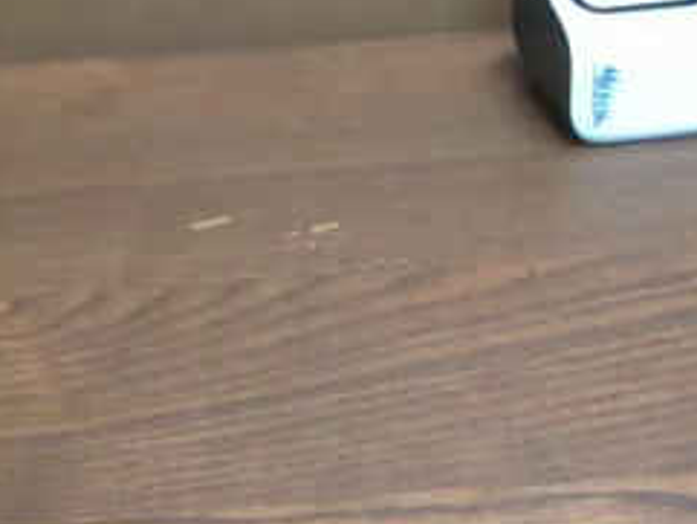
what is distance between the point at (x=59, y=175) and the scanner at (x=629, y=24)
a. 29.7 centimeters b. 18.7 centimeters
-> a.
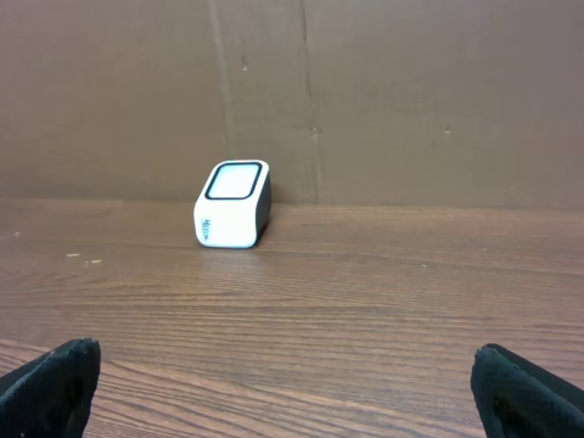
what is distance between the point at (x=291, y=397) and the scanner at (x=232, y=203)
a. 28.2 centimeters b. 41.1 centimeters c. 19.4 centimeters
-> a.
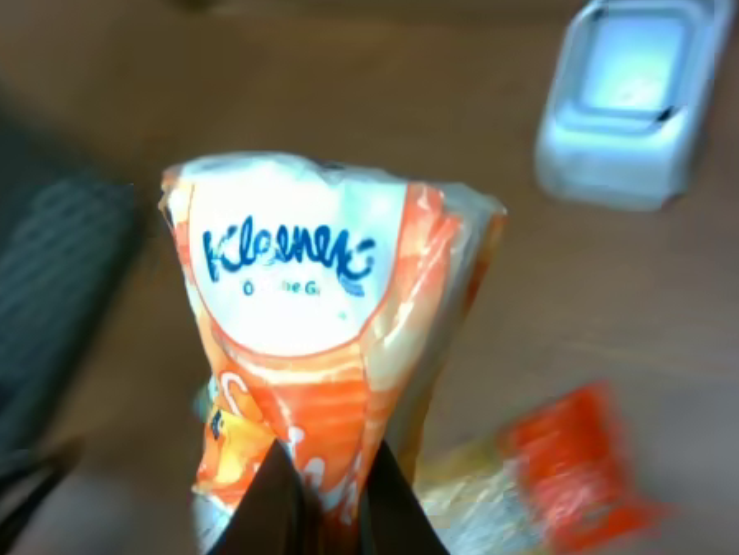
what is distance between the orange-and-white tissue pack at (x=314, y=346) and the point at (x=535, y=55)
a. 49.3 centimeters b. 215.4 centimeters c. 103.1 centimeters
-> a.
